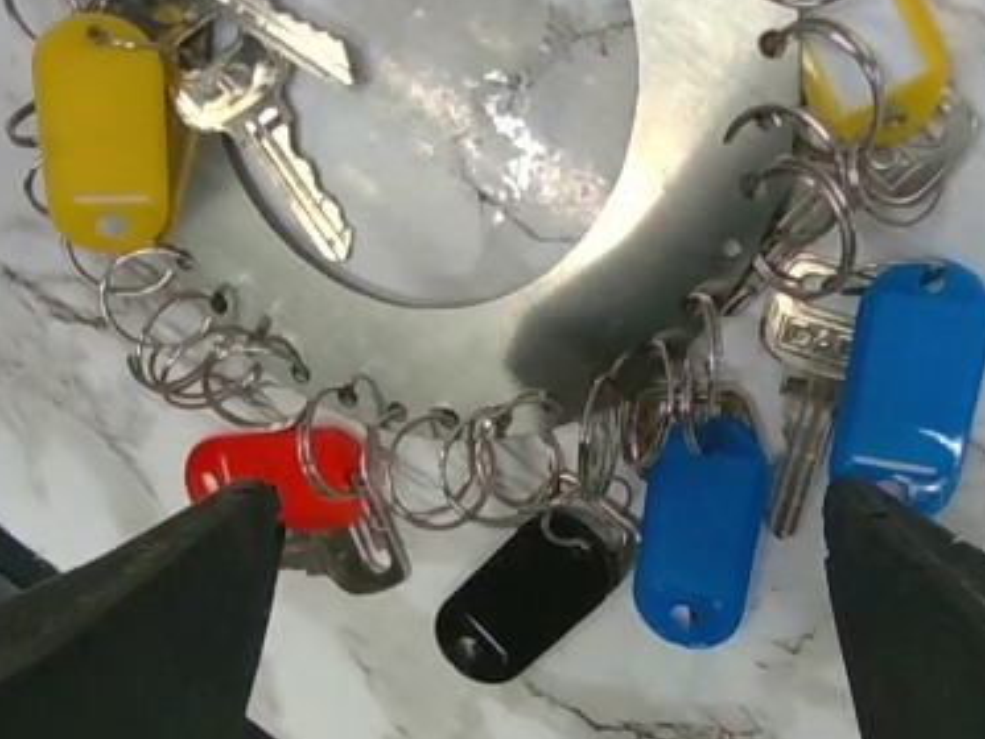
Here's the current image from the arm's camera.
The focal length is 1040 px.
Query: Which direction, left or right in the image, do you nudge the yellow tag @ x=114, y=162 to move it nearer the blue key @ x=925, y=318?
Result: right
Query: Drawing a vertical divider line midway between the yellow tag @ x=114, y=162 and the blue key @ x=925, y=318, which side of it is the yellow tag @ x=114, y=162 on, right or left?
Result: left
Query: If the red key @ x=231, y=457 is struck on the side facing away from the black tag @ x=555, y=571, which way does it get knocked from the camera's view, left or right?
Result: right
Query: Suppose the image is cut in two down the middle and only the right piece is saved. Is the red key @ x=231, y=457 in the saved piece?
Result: no
